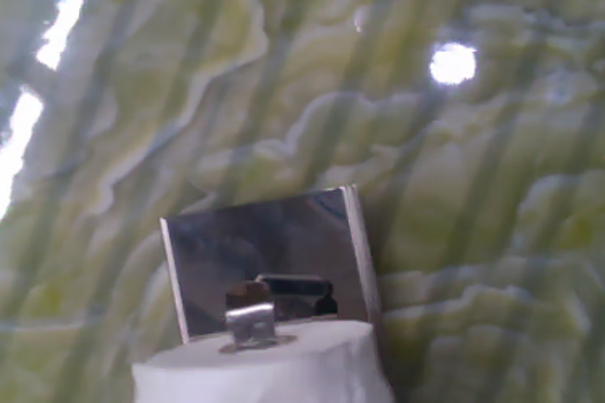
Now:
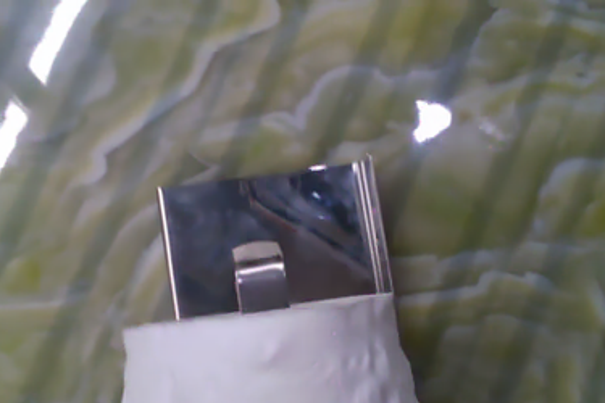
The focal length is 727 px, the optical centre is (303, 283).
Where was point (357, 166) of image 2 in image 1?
[344, 192]
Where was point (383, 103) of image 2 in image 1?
[367, 127]
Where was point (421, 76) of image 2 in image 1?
[404, 99]
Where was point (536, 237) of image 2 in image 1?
[516, 252]
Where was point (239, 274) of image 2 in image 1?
[229, 315]
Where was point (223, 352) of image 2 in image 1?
[214, 395]
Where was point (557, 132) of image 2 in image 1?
[536, 150]
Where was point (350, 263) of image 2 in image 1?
[341, 284]
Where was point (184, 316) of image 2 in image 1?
[190, 338]
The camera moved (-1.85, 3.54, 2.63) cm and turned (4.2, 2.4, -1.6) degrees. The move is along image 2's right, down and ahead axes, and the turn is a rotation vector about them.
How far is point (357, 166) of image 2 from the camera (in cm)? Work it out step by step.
In image 1: (344, 192)
Lens distortion: small
With the camera's turn undone = (344, 192) rotated by (-4.2, -2.4, 1.6) degrees = (315, 247)
Disparity in y = 247 - 166 = 81 px
Pixels from centre = 247 - 283 = -36 px
Depth = (focal length * move down - pixels from centre * move ahead) / disparity = (727 * 3.54 - (-36) * 2.63) / 81 = (2573.58 - (-94.68)) / 81 = 2668.26 / 81 = 32.9 cm
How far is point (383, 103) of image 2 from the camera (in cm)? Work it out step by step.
In image 1: (367, 127)
Lens distortion: small
With the camera's turn undone = (367, 127) rotated by (-4.2, -2.4, 1.6) degrees = (339, 184)
Disparity in y = 184 - 103 = 81 px
Pixels from centre = 184 - 283 = -99 px
Depth = (focal length * move down - pixels from centre * move ahead) / disparity = (727 * 3.54 - (-99) * 2.63) / 81 = (2573.58 - (-260.37)) / 81 = 2833.95 / 81 = 35.0 cm
